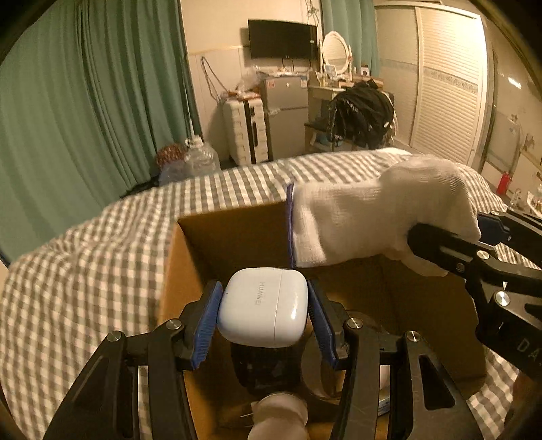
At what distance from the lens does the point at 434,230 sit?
0.264 ft

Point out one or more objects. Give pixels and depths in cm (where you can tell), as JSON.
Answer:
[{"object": "small fridge", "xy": [285, 115], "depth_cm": 158.3}, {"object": "white earbud case", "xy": [263, 306], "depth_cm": 9.5}, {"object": "sock", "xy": [373, 223], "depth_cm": 10.7}, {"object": "open cardboard box", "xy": [234, 234], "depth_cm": 17.3}, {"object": "water jug", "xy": [200, 159]}, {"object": "white suitcase", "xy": [244, 129], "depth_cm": 151.3}]

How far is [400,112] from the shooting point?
1.844 m

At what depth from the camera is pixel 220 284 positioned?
108 millimetres

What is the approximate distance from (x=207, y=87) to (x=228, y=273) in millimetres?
1949

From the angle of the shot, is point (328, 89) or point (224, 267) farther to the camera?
point (328, 89)

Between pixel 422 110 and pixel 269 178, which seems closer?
pixel 269 178

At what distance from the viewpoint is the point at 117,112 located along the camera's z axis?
4.321 ft

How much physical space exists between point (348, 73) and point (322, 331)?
2.587 m

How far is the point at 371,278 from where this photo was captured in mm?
218

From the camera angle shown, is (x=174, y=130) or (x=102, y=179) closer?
(x=102, y=179)

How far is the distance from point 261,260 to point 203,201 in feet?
0.526

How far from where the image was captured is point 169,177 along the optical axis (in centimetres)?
149.0

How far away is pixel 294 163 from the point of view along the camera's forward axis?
0.363 m

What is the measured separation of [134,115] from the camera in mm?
1455

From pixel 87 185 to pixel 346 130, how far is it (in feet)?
5.661

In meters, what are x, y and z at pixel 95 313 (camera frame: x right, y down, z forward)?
(-0.191, 0.093, 0.166)

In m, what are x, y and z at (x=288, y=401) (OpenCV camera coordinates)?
(0.019, 0.127, 0.117)
